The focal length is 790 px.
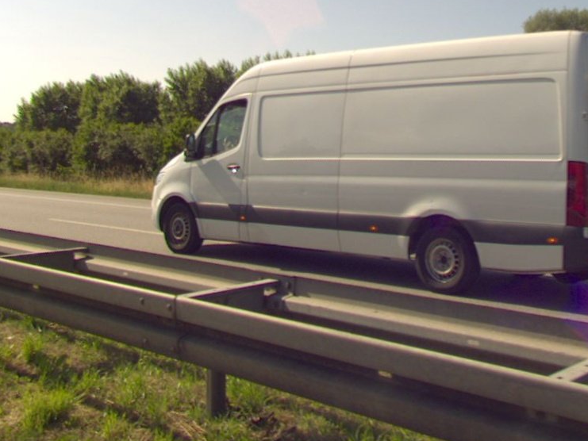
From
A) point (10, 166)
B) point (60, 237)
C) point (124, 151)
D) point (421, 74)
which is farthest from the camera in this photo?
point (10, 166)

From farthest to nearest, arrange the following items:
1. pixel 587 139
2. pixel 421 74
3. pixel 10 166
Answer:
pixel 10 166 → pixel 421 74 → pixel 587 139

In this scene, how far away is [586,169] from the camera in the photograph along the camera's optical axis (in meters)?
6.85

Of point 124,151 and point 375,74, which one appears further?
point 124,151

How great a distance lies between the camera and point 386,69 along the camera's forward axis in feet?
28.0

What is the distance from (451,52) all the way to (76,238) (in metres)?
7.54

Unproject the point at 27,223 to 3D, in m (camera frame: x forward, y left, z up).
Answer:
(15.91, 5.17, -0.02)

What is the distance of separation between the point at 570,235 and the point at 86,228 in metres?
9.95

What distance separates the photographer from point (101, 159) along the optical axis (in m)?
45.1

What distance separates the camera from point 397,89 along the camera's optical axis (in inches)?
328

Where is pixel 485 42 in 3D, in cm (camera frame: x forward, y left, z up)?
(770, -192, 173)

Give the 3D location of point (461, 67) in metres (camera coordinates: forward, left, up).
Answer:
(7.84, -1.70, 1.50)

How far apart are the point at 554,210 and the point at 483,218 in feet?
2.39

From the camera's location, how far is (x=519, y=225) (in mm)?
7258

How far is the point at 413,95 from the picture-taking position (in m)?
8.22

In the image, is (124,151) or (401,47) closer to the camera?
(401,47)

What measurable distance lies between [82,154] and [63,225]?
103ft

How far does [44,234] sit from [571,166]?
31.1ft

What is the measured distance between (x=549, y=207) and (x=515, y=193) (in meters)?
0.38

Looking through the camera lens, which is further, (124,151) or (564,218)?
(124,151)

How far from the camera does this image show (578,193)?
6880mm

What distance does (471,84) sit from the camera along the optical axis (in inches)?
304

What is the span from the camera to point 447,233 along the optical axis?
7.87 metres
